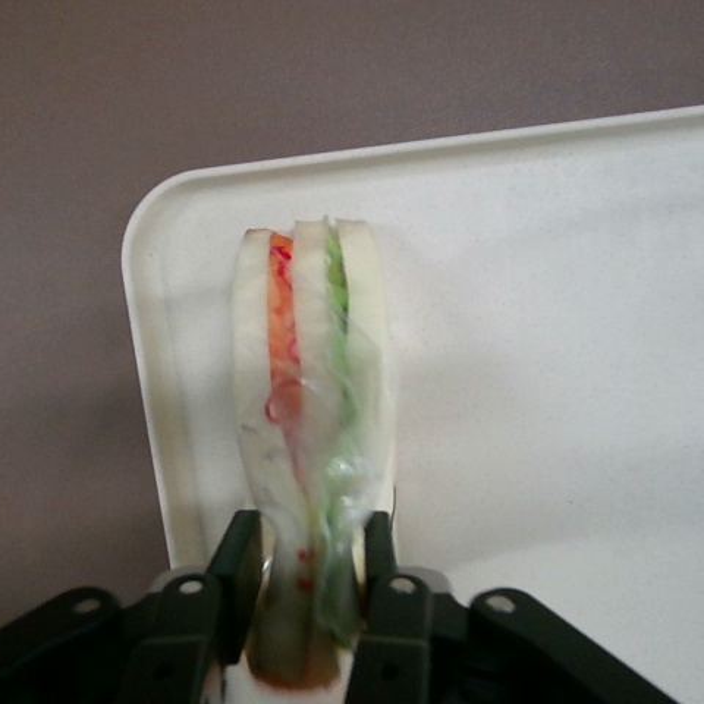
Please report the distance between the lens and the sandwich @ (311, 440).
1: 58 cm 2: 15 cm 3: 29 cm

2

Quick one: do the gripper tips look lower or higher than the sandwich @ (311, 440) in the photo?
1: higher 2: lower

2

